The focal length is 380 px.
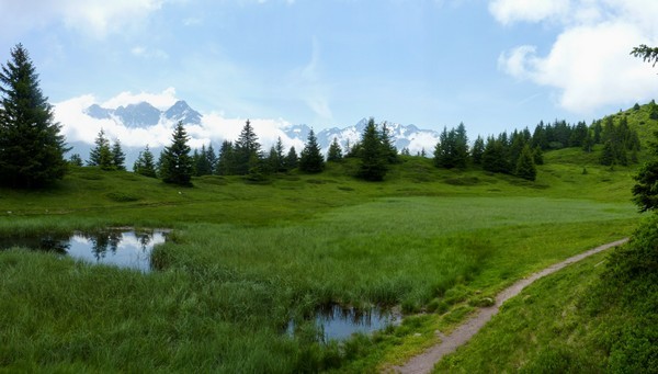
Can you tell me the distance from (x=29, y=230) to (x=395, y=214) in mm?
36475

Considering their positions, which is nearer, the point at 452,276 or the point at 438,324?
the point at 438,324

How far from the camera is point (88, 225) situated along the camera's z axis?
3547 cm

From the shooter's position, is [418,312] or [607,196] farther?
[607,196]

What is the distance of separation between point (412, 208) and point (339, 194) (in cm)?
2695

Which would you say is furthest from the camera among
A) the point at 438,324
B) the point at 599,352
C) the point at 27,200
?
the point at 27,200

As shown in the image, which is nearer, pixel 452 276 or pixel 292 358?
pixel 292 358

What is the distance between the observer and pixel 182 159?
246 ft

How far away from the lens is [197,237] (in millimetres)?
29312

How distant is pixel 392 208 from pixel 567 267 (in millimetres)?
39940

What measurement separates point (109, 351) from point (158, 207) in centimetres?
4439

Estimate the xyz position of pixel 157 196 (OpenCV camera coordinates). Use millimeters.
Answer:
(-27424, 1577, 60531)

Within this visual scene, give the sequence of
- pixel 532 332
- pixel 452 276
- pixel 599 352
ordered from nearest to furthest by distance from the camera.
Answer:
pixel 599 352 < pixel 532 332 < pixel 452 276

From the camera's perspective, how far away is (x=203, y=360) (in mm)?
10133

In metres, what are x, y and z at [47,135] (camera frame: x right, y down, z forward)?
(-40.14, -7.36, 54.06)

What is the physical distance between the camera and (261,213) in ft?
156

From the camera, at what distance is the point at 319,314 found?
1560 cm

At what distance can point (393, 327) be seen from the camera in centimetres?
1330

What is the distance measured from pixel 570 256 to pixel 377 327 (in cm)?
1152

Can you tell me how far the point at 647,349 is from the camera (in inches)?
264

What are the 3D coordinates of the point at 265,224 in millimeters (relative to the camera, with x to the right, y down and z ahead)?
(-6622, 3916, 39781)

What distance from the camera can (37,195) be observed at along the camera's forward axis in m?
50.2

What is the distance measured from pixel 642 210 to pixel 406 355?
323 inches
